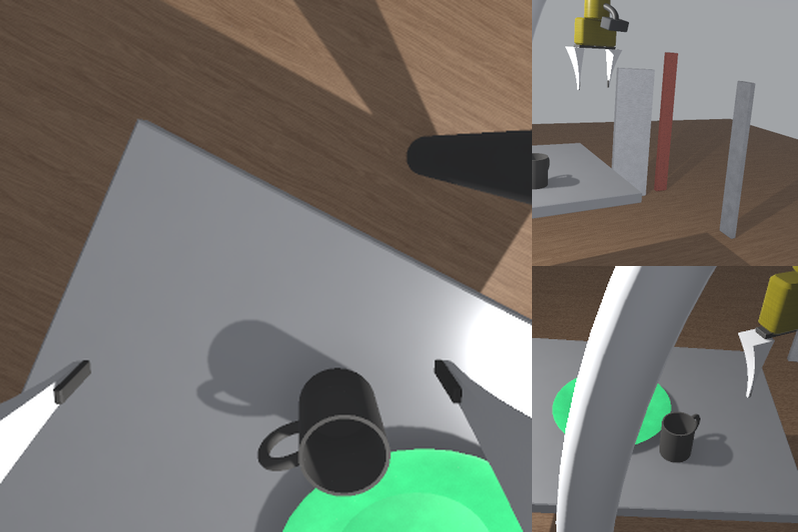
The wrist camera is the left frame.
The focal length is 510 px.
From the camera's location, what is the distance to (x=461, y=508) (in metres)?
0.461

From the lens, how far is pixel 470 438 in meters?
0.448

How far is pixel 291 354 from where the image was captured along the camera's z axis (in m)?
0.441

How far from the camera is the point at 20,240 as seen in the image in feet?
4.215

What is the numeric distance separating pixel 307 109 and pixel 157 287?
0.841 m

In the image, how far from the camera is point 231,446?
0.466 metres

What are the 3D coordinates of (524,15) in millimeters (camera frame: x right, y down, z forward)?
(563, -543, 1087)

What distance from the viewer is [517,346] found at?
1.397 ft

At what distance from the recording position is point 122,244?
16.88 inches

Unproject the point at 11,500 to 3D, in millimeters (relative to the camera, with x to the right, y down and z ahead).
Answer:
(-237, 219, 494)

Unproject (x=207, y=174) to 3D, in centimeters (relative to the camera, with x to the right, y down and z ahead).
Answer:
(-4.6, -7.3, 41.1)

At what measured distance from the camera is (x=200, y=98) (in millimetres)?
1176

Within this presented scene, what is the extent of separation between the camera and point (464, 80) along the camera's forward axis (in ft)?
3.694
